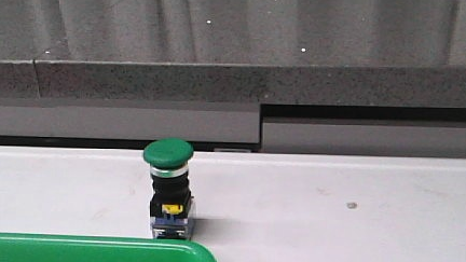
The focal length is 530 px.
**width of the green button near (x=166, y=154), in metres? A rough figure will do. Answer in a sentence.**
The breadth of the green button near (x=166, y=154) is about 0.04 metres.

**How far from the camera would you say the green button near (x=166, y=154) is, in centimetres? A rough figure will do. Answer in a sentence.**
From the viewpoint of this photo, the green button near (x=166, y=154) is 39 centimetres away.

